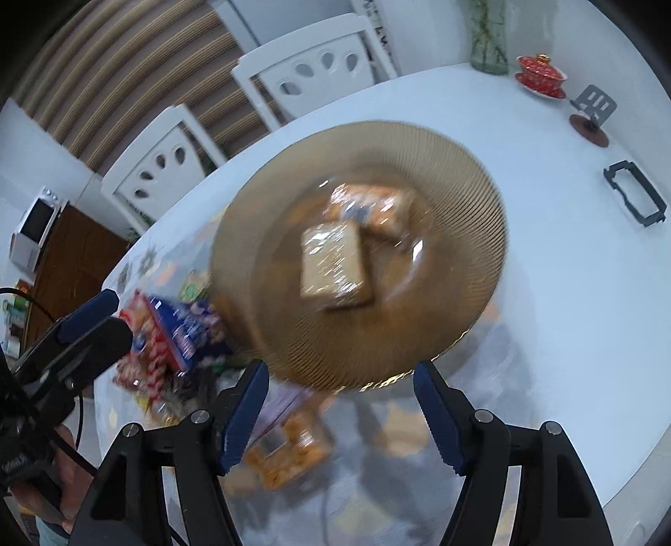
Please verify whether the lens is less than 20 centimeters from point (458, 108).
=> Nope.
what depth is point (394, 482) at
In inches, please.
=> Along the camera's viewing axis, point (394, 482) is 7 inches out.
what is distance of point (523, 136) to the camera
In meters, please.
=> Along the camera's viewing axis, point (523, 136) is 0.26 meters out.
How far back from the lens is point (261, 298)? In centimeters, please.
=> From the viewpoint of this photo, point (261, 298) is 26 centimeters away.
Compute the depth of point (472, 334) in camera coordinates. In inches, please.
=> In this image, the depth of point (472, 334) is roughly 8 inches.
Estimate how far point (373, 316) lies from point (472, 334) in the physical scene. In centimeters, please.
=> Measured point to point, point (472, 334) and point (373, 316) are 9 centimeters apart.
